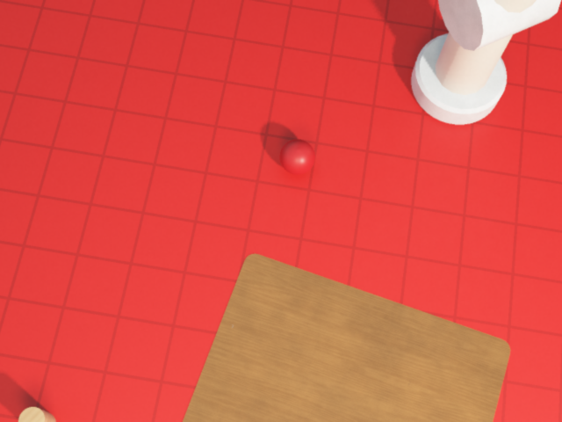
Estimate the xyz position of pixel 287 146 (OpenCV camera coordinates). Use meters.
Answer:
(0.007, -0.071, 0.893)

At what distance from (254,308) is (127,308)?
0.441ft

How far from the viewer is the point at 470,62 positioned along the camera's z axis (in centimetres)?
85.8

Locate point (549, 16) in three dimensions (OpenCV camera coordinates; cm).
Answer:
(26.4, -19.1, 79.2)

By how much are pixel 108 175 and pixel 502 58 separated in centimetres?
49.1

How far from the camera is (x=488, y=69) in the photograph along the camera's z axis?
34.34 inches

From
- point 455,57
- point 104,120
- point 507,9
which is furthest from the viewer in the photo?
point 104,120

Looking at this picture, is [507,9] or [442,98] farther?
[442,98]

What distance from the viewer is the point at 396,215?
90.7cm

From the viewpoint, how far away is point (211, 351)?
84.8cm

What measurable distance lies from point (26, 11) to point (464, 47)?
0.527m

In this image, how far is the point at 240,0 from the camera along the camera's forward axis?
0.996 metres

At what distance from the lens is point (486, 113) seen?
3.078ft

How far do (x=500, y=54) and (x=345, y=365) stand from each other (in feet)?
1.204

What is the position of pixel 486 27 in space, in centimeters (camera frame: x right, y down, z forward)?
(19.4, -17.2, 75.8)

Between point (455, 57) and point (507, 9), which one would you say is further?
point (455, 57)

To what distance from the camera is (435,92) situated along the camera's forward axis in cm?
92.1

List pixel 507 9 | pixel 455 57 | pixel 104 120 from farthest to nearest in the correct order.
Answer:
1. pixel 104 120
2. pixel 455 57
3. pixel 507 9

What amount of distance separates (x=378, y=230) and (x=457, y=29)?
0.770 ft

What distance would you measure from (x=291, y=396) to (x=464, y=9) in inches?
16.66

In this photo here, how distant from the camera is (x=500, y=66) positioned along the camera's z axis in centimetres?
93.6

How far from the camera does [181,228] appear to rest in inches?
35.21
